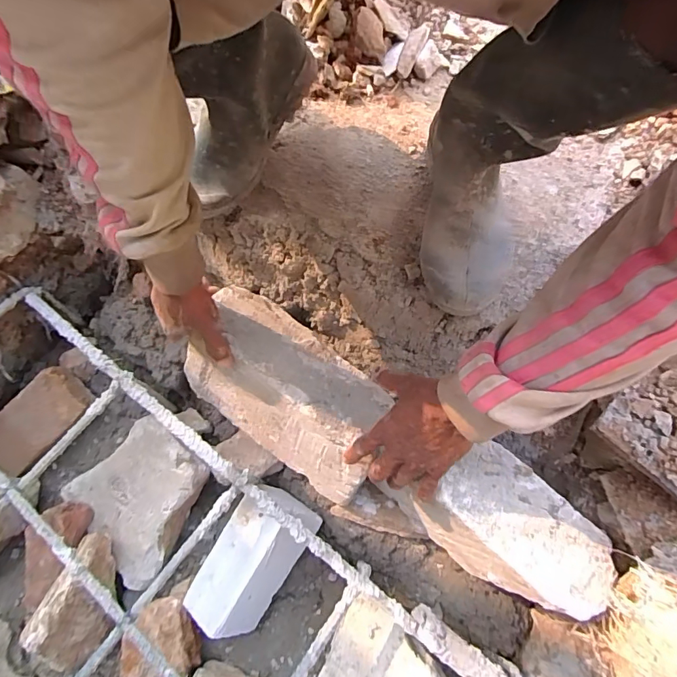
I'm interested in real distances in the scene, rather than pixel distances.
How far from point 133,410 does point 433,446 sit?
626mm

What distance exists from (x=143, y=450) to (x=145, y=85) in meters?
0.579

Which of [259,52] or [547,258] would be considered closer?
[259,52]

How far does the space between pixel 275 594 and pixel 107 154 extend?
673mm

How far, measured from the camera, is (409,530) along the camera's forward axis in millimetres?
700

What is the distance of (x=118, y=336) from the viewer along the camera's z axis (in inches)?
31.07

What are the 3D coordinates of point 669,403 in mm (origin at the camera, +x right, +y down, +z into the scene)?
(324, 64, 441)

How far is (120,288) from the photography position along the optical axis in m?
0.797

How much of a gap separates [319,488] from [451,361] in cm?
28.8

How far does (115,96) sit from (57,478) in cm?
74.1

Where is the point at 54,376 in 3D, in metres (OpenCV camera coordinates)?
(-0.489, 0.066, 0.776)

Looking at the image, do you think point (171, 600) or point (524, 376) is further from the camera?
point (171, 600)

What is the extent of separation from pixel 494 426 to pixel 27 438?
74.4 centimetres

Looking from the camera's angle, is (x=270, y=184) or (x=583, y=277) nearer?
(x=583, y=277)

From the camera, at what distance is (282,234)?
615 millimetres

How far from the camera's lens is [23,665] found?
26.59 inches

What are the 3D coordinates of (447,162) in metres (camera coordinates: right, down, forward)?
(0.122, -0.196, 0.503)

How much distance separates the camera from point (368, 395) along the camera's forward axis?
1.943 ft

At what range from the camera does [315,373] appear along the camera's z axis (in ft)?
1.914

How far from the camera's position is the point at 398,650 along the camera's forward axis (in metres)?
0.612

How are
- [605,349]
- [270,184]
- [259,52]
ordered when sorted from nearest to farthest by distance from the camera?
1. [605,349]
2. [259,52]
3. [270,184]

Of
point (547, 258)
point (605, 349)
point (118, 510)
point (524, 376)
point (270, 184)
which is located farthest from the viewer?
point (118, 510)

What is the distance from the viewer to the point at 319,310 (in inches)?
24.82
